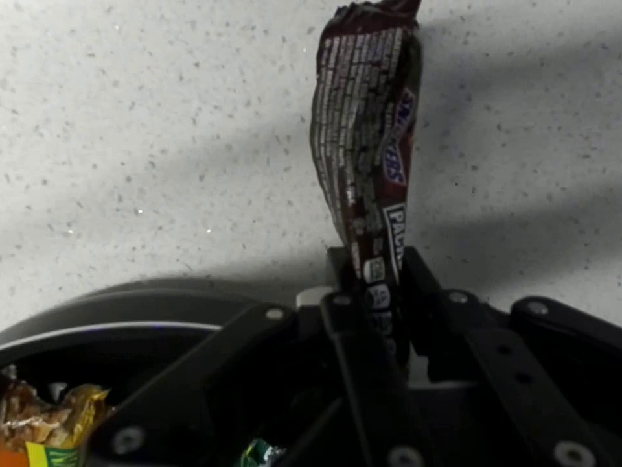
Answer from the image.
Q1. Give me the depth of the pan located at (x=140, y=305).
[A] 175 millimeters [B] 299 millimeters [C] 512 millimeters [D] 102 millimeters
A1. [A] 175 millimeters

Q2. How far is the spot at (x=278, y=27) to the pan located at (x=140, y=305)?
[A] 204 millimeters [B] 347 millimeters [C] 120 millimeters
A2. [C] 120 millimeters

Q3. distance from camera to the spot at (x=271, y=236)?
[A] 343 millimeters [B] 546 millimeters [C] 216 millimeters
A3. [C] 216 millimeters

Q4. So how far away from us is the spot at (x=568, y=150) in this picture?
[A] 340 millimeters [B] 219 millimeters
A4. [B] 219 millimeters

